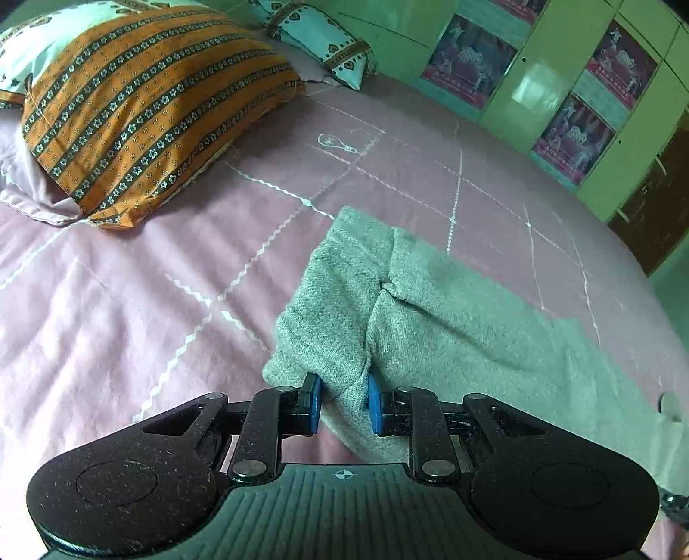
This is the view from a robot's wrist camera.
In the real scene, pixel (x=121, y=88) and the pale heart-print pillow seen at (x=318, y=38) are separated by 23.2 inches, point to point.
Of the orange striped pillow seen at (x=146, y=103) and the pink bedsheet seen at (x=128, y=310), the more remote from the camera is the orange striped pillow.
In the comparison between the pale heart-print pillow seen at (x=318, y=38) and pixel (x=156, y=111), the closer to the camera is pixel (x=156, y=111).
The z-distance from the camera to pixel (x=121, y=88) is 6.4 inches.
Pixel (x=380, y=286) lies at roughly 7.1 inches from the camera.
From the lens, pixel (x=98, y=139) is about 6.6 inches away.
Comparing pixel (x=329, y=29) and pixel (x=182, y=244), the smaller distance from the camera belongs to pixel (x=182, y=244).
